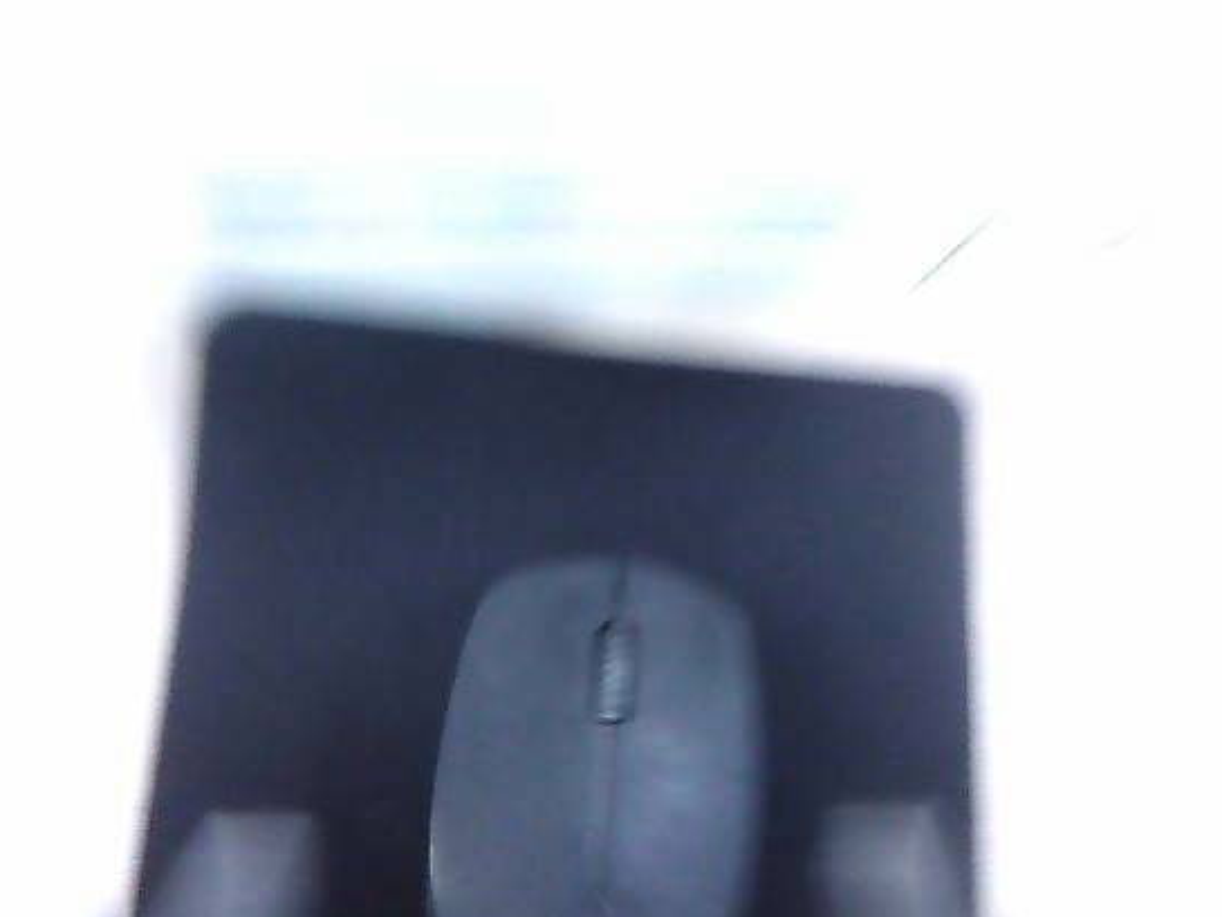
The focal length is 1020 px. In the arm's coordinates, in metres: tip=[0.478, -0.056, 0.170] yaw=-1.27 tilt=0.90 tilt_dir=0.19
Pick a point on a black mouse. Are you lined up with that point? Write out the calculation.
Black mouse: at (570, 743)
Going straight down, the gripper lands at: (540, 800)
Error right in the picture ≈ 0.005 m
Error up in the picture ≈ 0.011 m
Picture right, in the arm's axes = (cos(yaw), sin(yaw)) = (cos(-1.27), sin(-1.27)) = (0.296, -0.955)
Picture up, in the arm's axes = (-sin(yaw), cos(yaw)) = (0.955, 0.296)
Move = error right × picture right + error up × picture up = 0.005 × (0.296, -0.955) + 0.011 × (0.955, 0.296) = (0.012, -0.002) m
Target = tip + move = (0.478, -0.056) + (0.012, -0.002) = (0.490, -0.058) m
Length of the move = √(0.012² + (-0.002)²) = 0.012 m
Lined up (within 0.02 m)? 0.012 < 0.02, so yes
